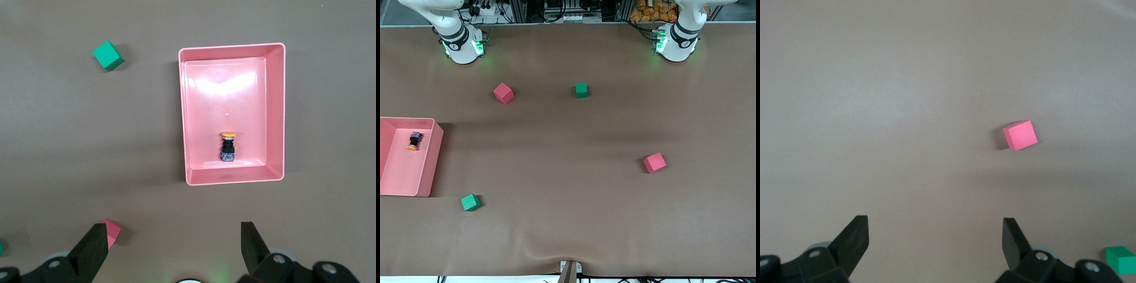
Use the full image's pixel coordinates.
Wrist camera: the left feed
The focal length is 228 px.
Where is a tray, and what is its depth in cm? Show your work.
Position in the image: (274, 111)
Opposite edges: (231, 46), (238, 182)
Size in pixels = sqrt((238 - 231)^2 + (182 - 46)^2) = 136 px
Physical size ≈ 33.3 cm
Distance from the camera = focal length * physical size / size in pixels = 228 * 33.3 / 136 = 55.8 cm
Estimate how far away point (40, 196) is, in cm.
67.0
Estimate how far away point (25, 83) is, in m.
0.612
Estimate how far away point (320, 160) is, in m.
0.652
